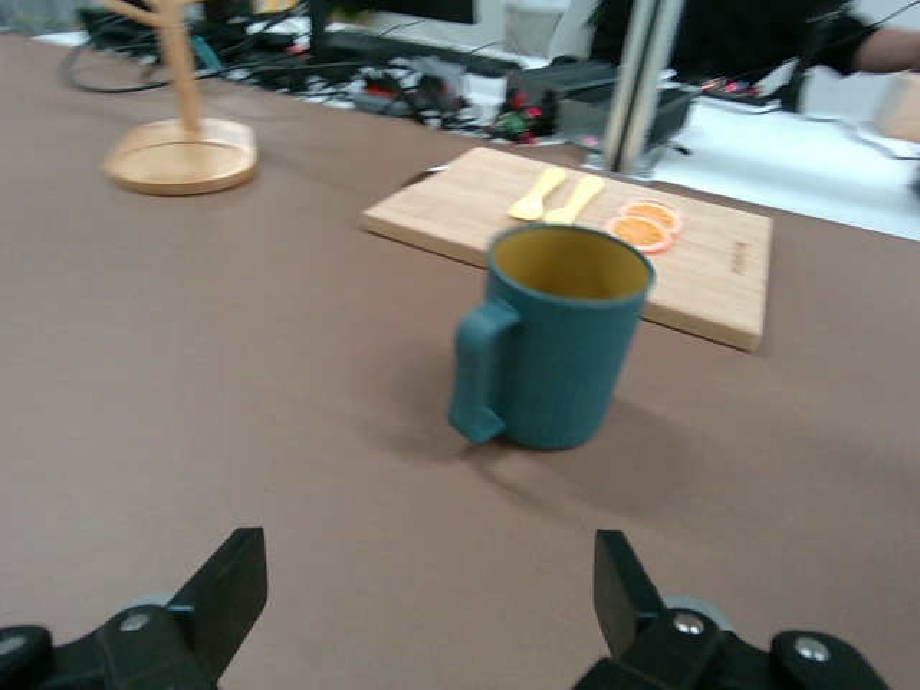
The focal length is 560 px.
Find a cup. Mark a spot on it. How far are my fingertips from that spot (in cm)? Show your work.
Where the fingertips would meet: at (429, 561), depth ~ 16.4 cm
Cup: at (544, 345), depth ~ 25.5 cm
Forward = object depth - fingertip depth = 25.5 - 16.4 = 9.1 cm
Right of the fingertips ~ 4.7 cm
Down from the fingertips ~ -6.5 cm
Total distance = sqrt(forward**2 + right**2 + down**2) = sqrt(9.1**2 + 4.7**2 + (-6.5)**2) = 12.1 cm
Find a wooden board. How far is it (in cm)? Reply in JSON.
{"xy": [710, 286], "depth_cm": 43.0}
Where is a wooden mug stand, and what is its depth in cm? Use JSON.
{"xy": [183, 157], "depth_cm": 57.1}
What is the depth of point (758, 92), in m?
1.159
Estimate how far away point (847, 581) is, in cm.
25.1
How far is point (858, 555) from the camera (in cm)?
26.3
